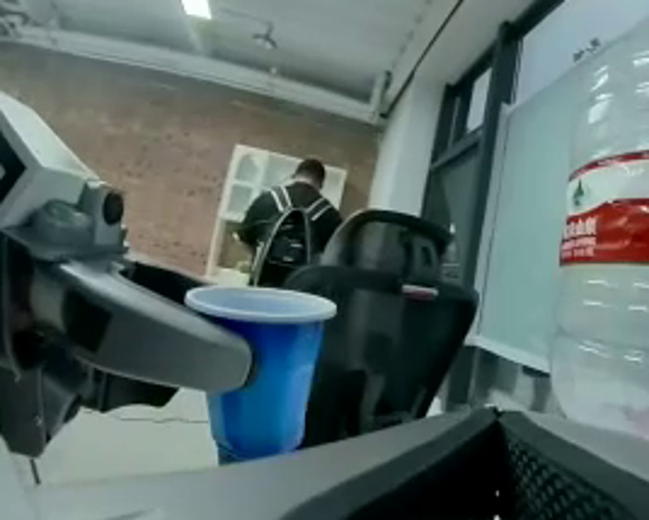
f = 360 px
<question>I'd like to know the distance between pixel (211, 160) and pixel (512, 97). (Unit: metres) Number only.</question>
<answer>2.5</answer>
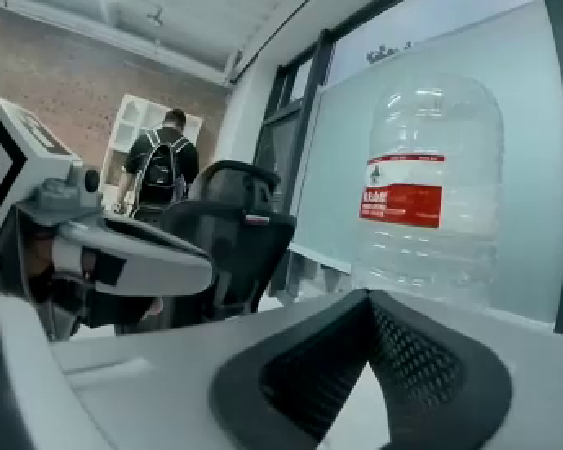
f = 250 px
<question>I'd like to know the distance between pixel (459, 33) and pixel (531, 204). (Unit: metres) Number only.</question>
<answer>0.8</answer>
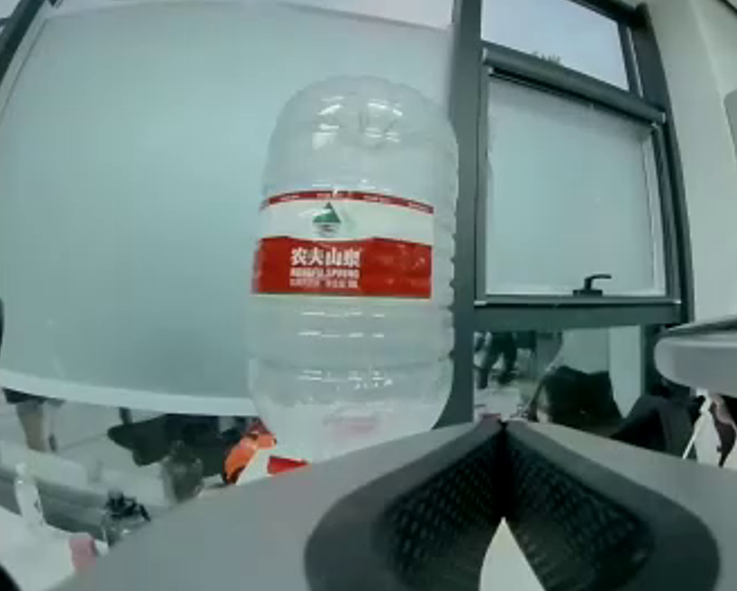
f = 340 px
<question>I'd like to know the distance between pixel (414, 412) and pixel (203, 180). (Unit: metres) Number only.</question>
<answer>0.8</answer>
